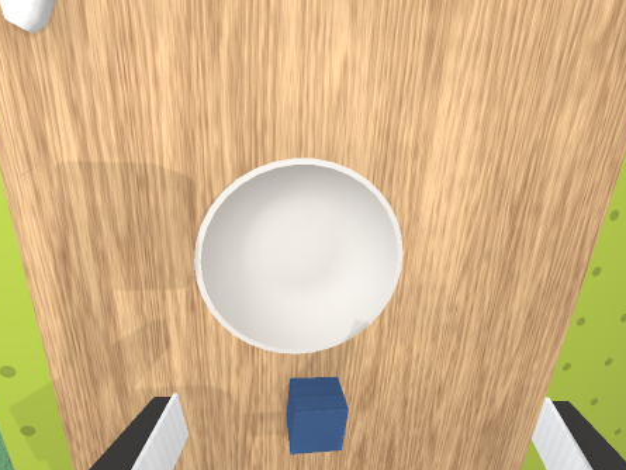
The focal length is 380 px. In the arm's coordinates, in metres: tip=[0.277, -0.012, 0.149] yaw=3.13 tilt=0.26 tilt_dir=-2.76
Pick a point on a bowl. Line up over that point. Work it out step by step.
Bowl: pixel (298, 255)
Going straight down, the gripper lands at: (297, 243)
Offset right in the picture ~ 0.001 m
Offset up in the picture ~ -0.008 m
Picture right, in the arm's axes = (cos(yaw), sin(yaw)) = (cos(3.13), sin(3.13)) = (-1.000, 0.012)
Picture up, in the arm's axes = (-sin(yaw), cos(yaw)) = (-0.012, -1.000)
Move = offset right * picture right + offset up * picture up = 0.001 * (-1.000, 0.012) + (-0.008) * (-0.012, -1.000) = (-0.001, 0.008) m
New position = tip + move = (0.277, -0.012) + (-0.001, 0.008) = (0.276, -0.004) m
Distance to move = sqrt((-0.001)**2 + 0.008**2) = 0.008 m
Lined up before moving (within 0.02 m)? 0.008 < 0.02, so yes
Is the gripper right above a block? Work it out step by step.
Block: pixel (315, 415)
Going straight down, the gripper lands at: (297, 243)
Offset right in the picture ~ 0.004 m
Offset up in the picture ~ -0.104 m
Picture right, in the arm's axes = (cos(yaw), sin(yaw)) = (cos(3.13), sin(3.13)) = (-1.000, 0.012)
Picture up, in the arm's axes = (-sin(yaw), cos(yaw)) = (-0.012, -1.000)
Move = offset right * picture right + offset up * picture up = 0.004 * (-1.000, 0.012) + (-0.104) * (-0.012, -1.000) = (-0.003, 0.104) m
New position = tip + move = (0.277, -0.012) + (-0.003, 0.104) = (0.274, 0.092) m
Distance to move = sqrt((-0.003)**2 + 0.104**2) = 0.104 m
Lined up (within 0.02 m)? 0.104 >= 0.02, so no
